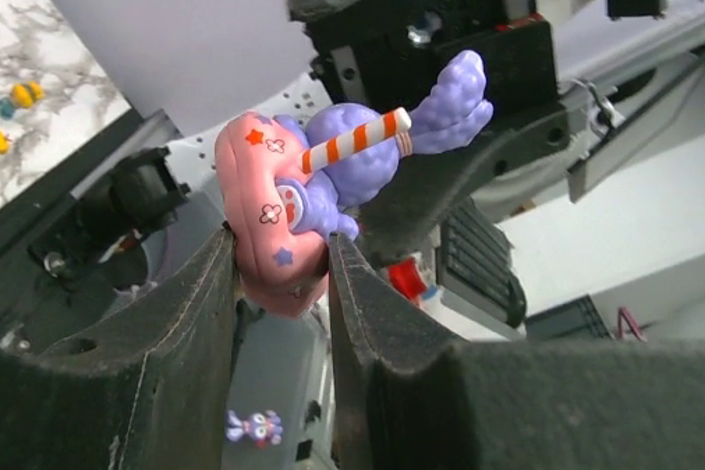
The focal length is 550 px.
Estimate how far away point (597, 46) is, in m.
0.760
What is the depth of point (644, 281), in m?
2.663
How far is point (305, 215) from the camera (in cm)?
13.8
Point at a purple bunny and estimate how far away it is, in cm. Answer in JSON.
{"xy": [264, 428], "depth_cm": 74.2}
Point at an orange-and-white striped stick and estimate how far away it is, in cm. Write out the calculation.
Location: (390, 123)
Edge pixels: (299, 166), (409, 116)
Span in the image = sqrt((409 - 299)^2 + (166 - 116)^2) = 121 px
True span ≈ 3.1 cm
Distance = focal length * true span / span in the image = 550 * 3.1 / 121 = 14.1 cm
